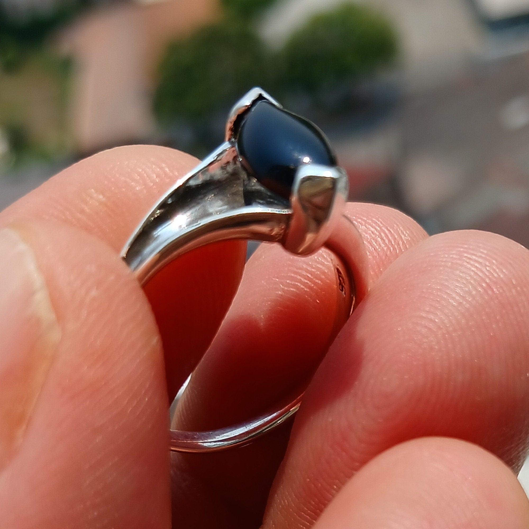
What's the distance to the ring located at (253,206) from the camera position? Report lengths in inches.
2.4 in

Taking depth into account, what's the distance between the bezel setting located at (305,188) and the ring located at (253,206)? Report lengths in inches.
0.2 in

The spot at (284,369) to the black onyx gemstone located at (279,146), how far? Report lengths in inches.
1.0 in

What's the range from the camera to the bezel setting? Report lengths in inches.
2.3 in

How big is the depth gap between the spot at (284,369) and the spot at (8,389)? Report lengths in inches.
0.9 in

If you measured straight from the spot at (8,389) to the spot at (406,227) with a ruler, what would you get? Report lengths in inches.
1.5 in

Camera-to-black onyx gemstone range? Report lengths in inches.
2.4 in

